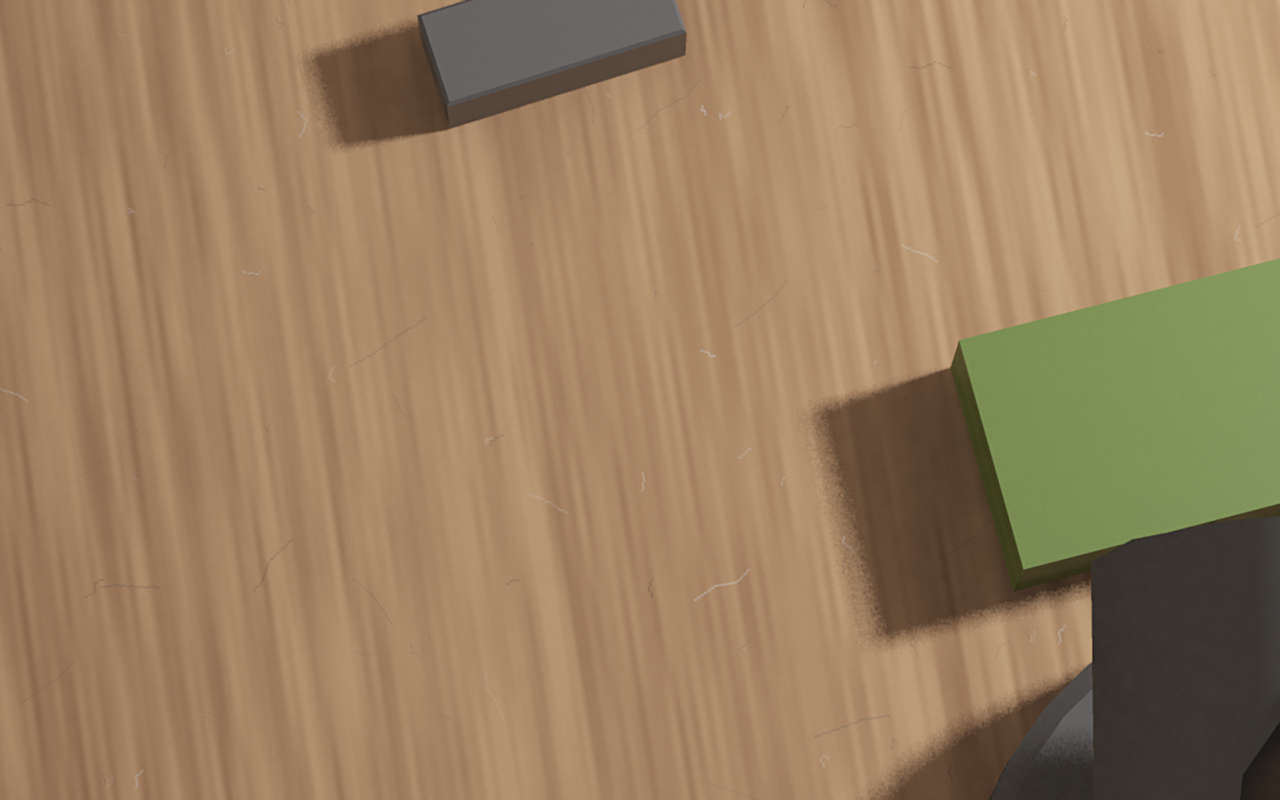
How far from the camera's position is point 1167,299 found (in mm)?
982

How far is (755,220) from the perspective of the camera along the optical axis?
1011mm

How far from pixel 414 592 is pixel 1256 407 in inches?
6.79

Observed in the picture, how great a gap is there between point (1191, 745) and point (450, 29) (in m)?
0.252

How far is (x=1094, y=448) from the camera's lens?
3.200 feet

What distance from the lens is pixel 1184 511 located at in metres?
0.973

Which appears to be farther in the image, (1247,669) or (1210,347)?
(1210,347)

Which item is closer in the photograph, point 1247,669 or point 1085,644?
point 1247,669

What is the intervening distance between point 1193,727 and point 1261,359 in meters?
0.164

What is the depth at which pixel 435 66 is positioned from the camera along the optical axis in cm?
99.9

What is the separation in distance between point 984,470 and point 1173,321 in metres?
0.049

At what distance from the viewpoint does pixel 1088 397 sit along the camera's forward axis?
978 millimetres

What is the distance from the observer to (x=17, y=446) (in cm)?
100.1

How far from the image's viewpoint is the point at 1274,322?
38.62 inches

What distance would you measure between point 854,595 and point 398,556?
0.092 metres

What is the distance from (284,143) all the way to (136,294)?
0.044m

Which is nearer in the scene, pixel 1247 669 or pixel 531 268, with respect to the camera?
pixel 1247 669

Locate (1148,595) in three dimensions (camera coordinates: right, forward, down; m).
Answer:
(0.087, 0.844, 0.033)

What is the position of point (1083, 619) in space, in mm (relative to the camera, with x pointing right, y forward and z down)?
(89, 995, 44)

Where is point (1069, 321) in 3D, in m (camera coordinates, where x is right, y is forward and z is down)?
(0.085, 0.981, -0.016)

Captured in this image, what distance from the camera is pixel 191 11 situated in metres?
1.019
